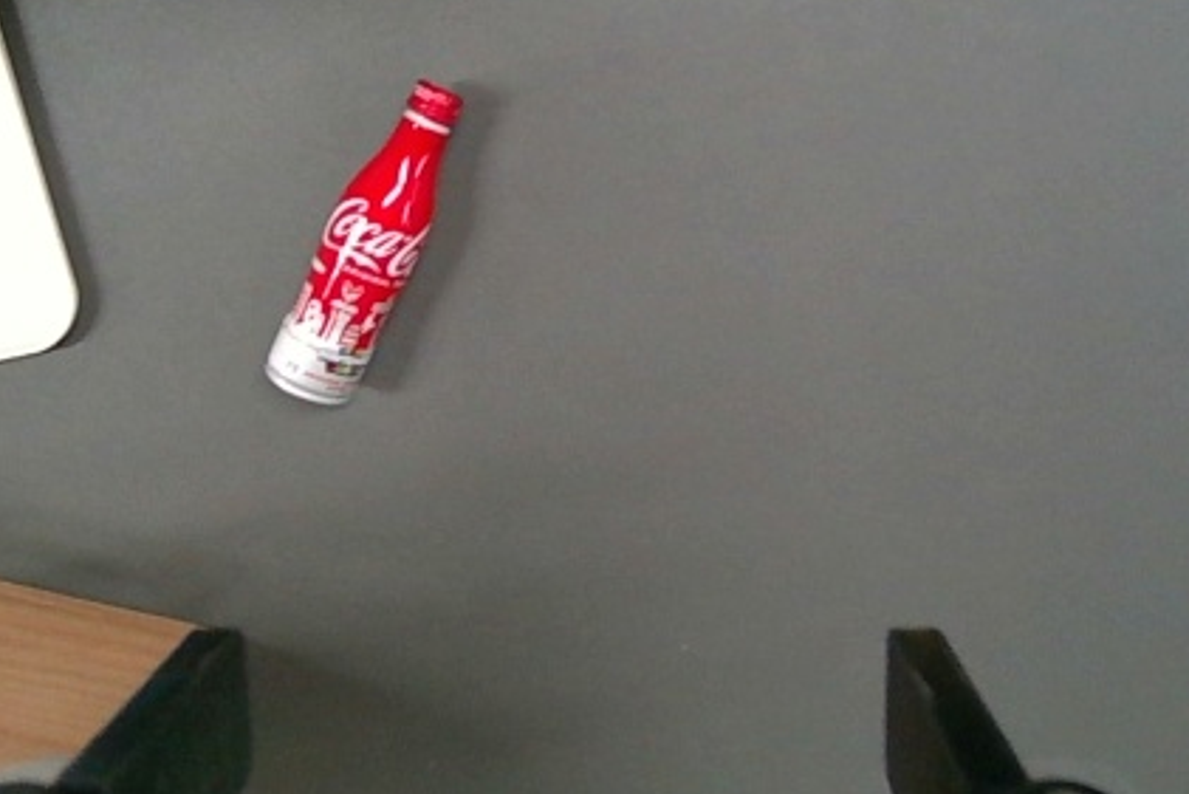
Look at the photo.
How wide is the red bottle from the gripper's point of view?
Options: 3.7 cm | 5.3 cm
5.3 cm

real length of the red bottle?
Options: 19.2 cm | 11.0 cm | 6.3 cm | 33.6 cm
19.2 cm

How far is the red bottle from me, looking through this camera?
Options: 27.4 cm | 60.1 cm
60.1 cm

